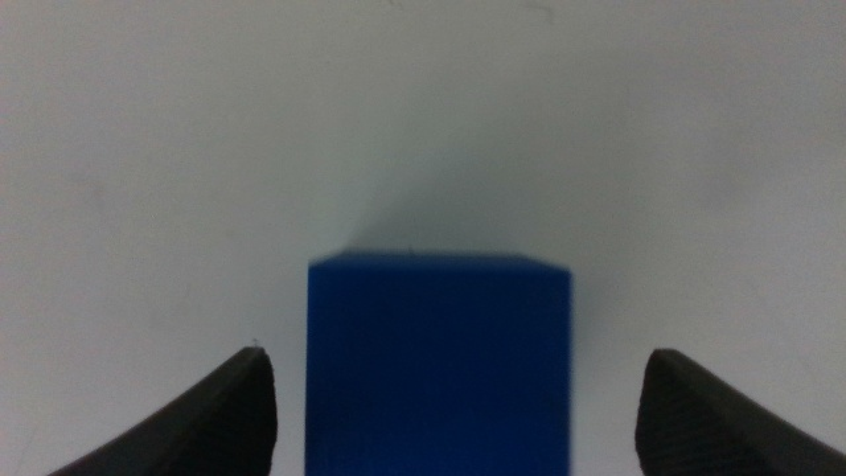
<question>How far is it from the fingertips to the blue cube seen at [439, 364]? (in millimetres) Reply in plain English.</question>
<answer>The Euclidean distance from the gripper fingertips to the blue cube seen at [439, 364] is 8 millimetres.</answer>
